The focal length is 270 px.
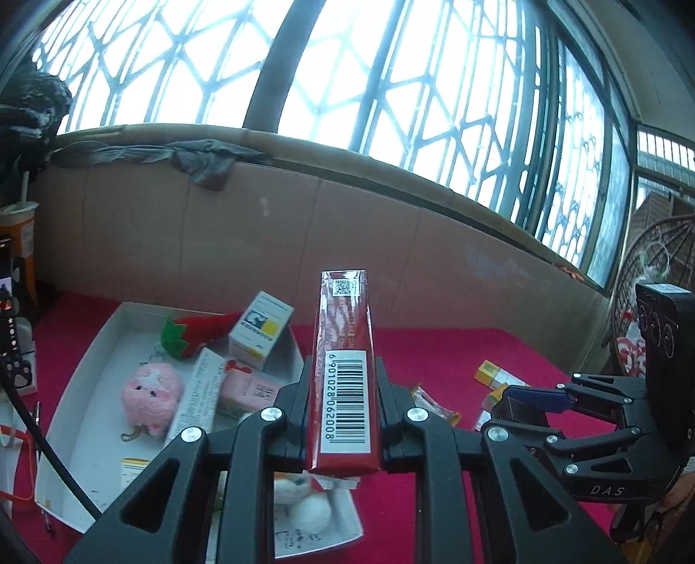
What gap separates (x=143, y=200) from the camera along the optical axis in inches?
11.56

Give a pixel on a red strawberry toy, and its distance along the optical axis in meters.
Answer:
[195,332], 0.288 meters

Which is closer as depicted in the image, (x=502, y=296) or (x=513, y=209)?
(x=502, y=296)

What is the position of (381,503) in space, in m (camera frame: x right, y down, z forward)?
(0.035, 0.194, 0.191)

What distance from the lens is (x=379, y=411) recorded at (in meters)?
0.074

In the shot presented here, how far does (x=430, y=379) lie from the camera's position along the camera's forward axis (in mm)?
403

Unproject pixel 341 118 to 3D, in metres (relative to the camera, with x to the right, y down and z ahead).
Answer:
(-0.005, -0.414, 0.531)

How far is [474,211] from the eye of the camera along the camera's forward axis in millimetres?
557

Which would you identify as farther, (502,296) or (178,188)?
(502,296)

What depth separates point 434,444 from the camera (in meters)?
0.063

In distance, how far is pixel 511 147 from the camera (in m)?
0.731

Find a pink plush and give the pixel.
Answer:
[150, 397]

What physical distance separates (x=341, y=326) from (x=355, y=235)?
14.08 inches

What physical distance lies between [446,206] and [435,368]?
13.25 inches

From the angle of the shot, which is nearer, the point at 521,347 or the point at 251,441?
the point at 251,441

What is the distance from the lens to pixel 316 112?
51.3cm

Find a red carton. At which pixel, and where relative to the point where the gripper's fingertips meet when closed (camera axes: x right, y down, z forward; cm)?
(345, 368), offset (0.1, -1.1, -4.8)

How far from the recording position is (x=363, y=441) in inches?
2.55

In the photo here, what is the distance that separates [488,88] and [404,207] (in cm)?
69.8

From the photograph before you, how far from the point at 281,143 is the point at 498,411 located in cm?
42.8
